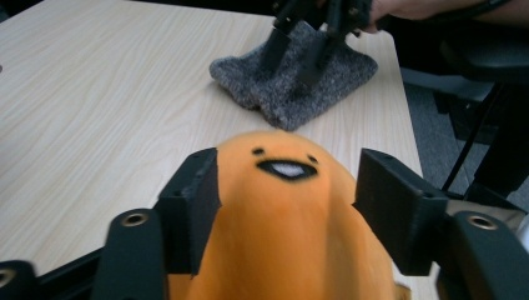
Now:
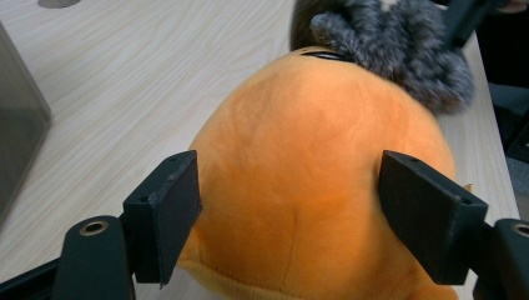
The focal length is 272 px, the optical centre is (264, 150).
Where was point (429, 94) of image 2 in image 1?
moved
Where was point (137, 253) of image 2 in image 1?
on the gripper
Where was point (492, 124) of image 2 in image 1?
[412, 150]
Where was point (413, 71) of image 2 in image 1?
moved
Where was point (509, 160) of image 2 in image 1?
[462, 143]
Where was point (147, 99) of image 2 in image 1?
[77, 180]
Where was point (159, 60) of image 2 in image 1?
[88, 132]
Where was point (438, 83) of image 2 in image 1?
moved
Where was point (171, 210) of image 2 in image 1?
on the gripper
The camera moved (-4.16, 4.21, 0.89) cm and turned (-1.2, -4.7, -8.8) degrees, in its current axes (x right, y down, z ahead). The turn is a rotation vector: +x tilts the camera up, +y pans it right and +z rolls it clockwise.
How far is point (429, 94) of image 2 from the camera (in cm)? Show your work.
In image 1: it moved, so can't triangulate
Estimated depth ≈ 11.8 cm
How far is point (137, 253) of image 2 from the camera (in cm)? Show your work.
In image 1: it moves with the camera, so can't triangulate
Estimated depth ≈ 6.6 cm
